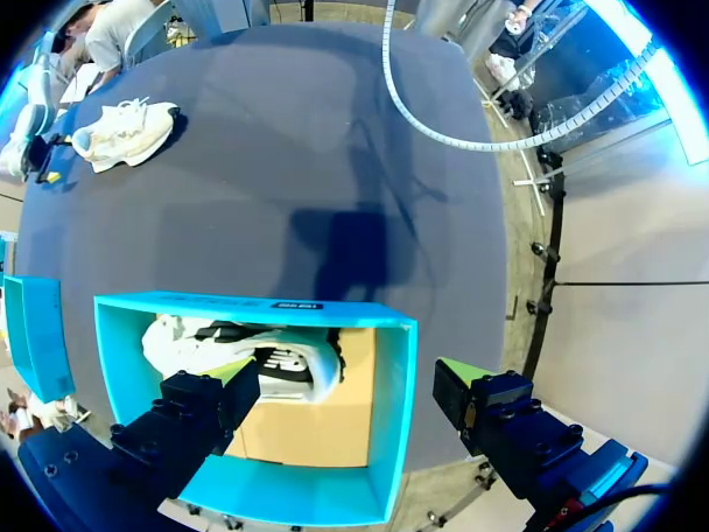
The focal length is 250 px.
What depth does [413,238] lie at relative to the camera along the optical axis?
1.182ft

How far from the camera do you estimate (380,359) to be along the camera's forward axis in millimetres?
313

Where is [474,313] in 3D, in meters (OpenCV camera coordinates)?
(0.196, 0.077, 0.367)

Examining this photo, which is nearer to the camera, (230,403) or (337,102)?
(230,403)

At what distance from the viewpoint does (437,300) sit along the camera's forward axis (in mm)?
360

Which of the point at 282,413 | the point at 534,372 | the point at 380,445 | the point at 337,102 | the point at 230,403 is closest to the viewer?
the point at 230,403

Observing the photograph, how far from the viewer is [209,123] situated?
33.2cm

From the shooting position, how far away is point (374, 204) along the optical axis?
1.169 feet

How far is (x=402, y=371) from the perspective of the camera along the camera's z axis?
219 millimetres

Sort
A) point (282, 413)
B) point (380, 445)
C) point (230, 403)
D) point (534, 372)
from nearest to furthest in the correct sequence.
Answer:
point (230, 403)
point (380, 445)
point (282, 413)
point (534, 372)

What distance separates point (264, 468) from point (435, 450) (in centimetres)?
30.9

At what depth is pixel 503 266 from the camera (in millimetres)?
379

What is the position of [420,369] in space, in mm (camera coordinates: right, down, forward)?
(103, 160, 352)

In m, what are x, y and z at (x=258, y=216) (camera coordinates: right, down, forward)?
(-0.140, -0.072, 0.335)

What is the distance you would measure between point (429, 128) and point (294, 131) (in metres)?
0.233

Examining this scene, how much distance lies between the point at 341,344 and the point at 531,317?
1.493m

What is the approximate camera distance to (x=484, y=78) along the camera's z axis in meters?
1.361

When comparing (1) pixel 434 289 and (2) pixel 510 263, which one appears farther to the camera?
(2) pixel 510 263

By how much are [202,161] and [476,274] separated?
0.492 metres

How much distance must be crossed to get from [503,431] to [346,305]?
0.246 m

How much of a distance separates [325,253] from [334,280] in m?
0.039

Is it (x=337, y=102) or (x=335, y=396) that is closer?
(x=335, y=396)

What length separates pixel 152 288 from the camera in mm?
307
